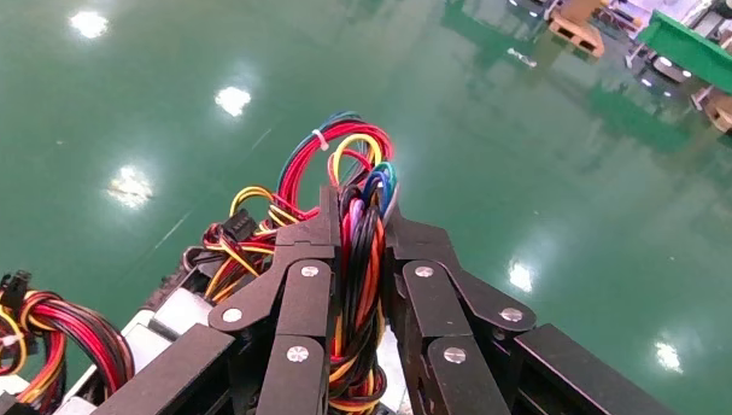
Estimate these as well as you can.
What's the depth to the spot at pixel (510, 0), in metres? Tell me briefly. About 4.96 m.
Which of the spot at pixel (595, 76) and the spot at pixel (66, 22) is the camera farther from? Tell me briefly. The spot at pixel (595, 76), by depth.
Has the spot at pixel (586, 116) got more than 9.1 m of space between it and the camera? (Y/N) N
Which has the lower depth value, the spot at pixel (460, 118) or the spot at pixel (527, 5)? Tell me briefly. Should be the spot at pixel (460, 118).
